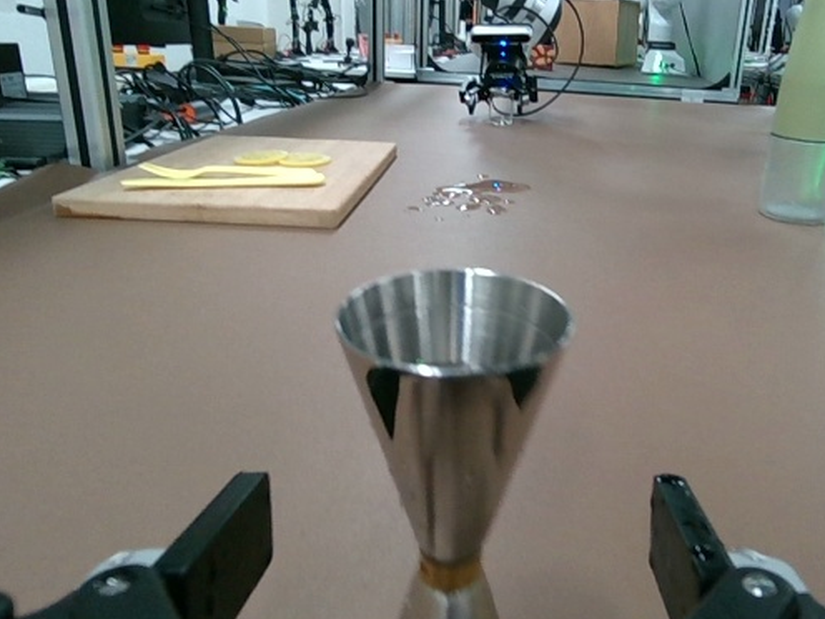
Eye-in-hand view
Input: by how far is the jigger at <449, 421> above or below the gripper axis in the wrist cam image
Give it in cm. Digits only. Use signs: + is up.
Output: 3.5
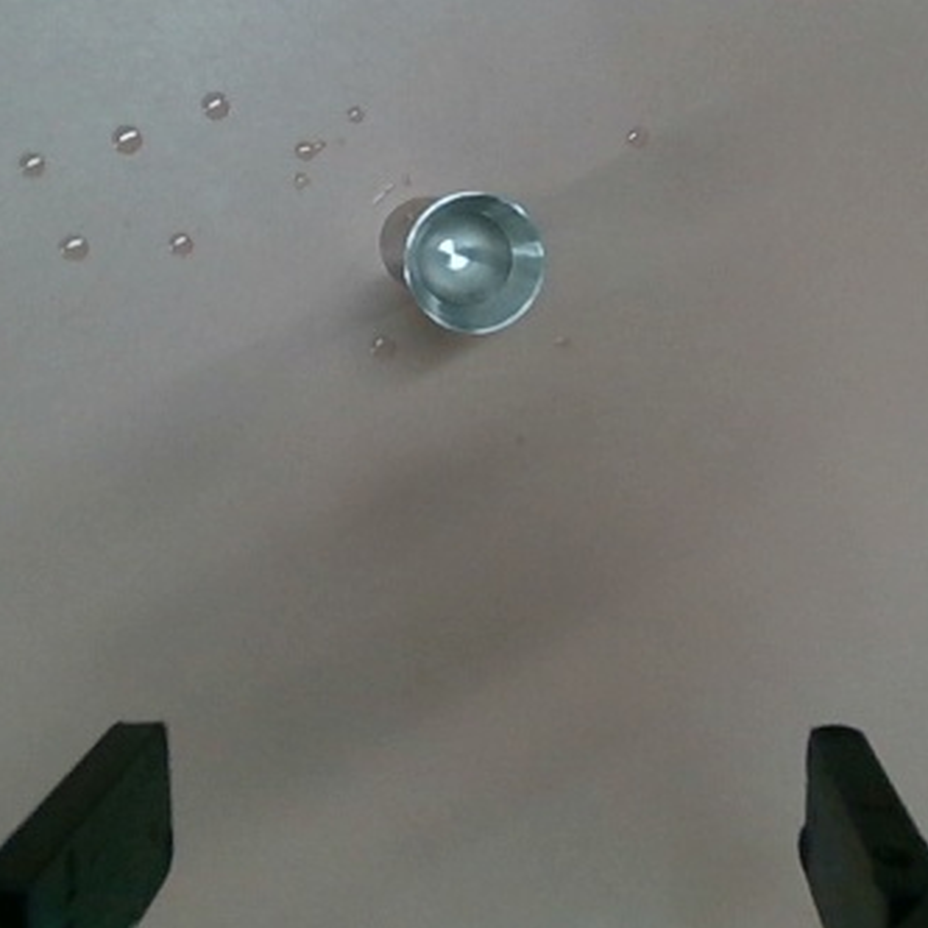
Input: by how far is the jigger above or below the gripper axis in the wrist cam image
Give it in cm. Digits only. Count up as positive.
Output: 7.0
